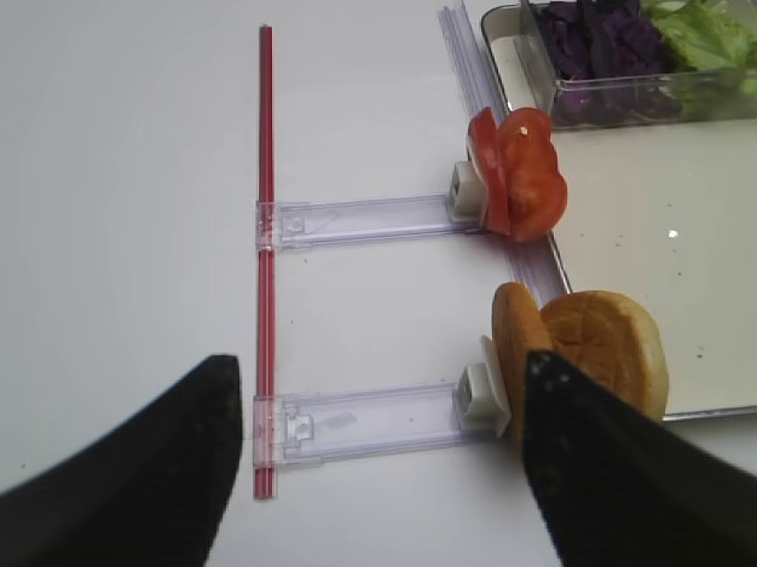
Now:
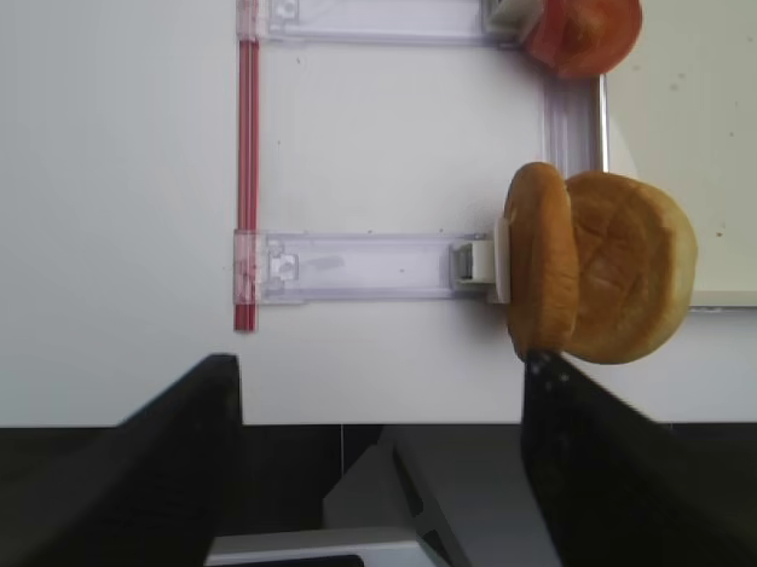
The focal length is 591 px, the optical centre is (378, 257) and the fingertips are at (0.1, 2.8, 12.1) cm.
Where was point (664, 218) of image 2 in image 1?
[620, 308]
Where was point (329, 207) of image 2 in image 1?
[338, 370]
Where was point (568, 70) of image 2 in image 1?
[522, 234]
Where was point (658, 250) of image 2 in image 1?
[625, 335]
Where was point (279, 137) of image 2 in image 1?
[293, 318]
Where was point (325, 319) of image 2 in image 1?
[343, 476]
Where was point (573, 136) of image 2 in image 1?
[541, 288]
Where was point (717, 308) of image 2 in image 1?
[715, 412]
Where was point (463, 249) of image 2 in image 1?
[463, 384]
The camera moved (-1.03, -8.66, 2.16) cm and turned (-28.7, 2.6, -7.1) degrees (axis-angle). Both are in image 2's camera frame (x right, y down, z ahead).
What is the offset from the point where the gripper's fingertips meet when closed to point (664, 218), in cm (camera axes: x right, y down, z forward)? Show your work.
Same point in image 1: (620, 308)
Lens distortion: small
Corrected for the turn = (620, 308) rotated by (28.7, -2.6, 7.1) degrees = (616, 31)
Parallax in y = 31 - 218 = -187 px
Pixels from centre = 31 - 257 = -226 px
Depth = (focal length · move down - pixels from centre · move ahead) / parallax = (591 · (-8.66) - (-226) · 2.16) / (-187) = (-5118.06 - (-488.16)) / (-187) = -4629.9 / (-187) = 24.8 cm
Right of the camera = (x - centre x) · depth / focal length = (664 - 378) · 24.8 / 591 = 12.0 cm
Down from the camera = (y - centre y) · depth / focal length = (218 - 257) · 24.8 / 591 = -1.6 cm
From the fingertips = (right, down, depth) - fingertips = (12.0, -1.6, 24.8) - (0.1, 2.8, 12.1) = (11.9, -4.4, 12.7) cm
Between the fingers? no
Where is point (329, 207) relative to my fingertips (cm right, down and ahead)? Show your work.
Same point in image 1: (338, 370)
Lens distortion: small
Corrected for the turn = (338, 370) rotated by (28.7, -2.6, 7.1) degrees = (314, 59)
Parallax in y = 59 - 207 = -148 px
Pixels from centre = 59 - 257 = -198 px
Depth = (focal length · move down - pixels from centre · move ahead) / parallax = (591 · (-8.66) - (-198) · 2.16) / (-148) = (-5118.06 - (-427.68)) / (-148) = -4690.38 / (-148) = 31.7 cm
Right of the camera = (x - centre x) · depth / focal length = (329 - 378) · 31.7 / 591 = -2.6 cm
Down from the camera = (y - centre y) · depth / focal length = (207 - 257) · 31.7 / 591 = -2.7 cm
From the fingertips = (right, down, depth) - fingertips = (-2.6, -2.7, 31.7) - (0.1, 2.8, 12.1) = (-2.7, -5.5, 19.6) cm
Between the fingers? no
